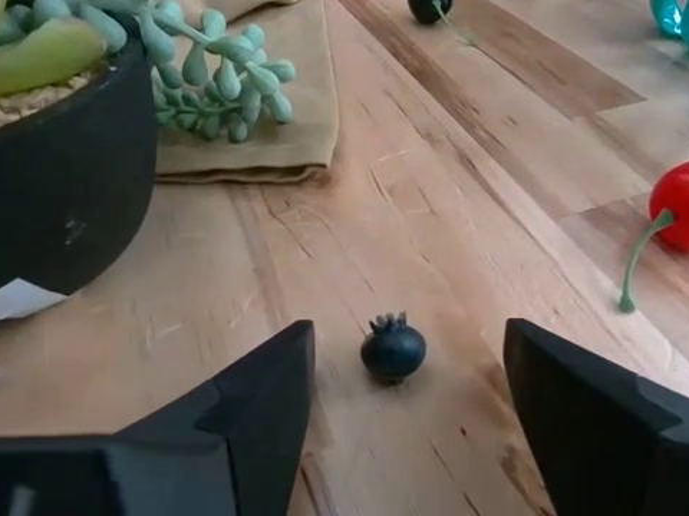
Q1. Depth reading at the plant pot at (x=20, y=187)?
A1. 92mm.

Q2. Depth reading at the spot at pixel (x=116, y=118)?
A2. 106mm.

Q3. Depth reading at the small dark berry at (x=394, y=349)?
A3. 106mm.

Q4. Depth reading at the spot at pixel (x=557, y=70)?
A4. 217mm.

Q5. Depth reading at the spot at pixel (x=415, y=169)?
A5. 168mm.

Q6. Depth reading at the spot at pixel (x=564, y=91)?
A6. 203mm.

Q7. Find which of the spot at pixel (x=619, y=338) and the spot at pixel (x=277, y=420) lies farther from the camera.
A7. The spot at pixel (x=619, y=338).

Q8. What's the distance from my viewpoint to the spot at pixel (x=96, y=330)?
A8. 126mm.

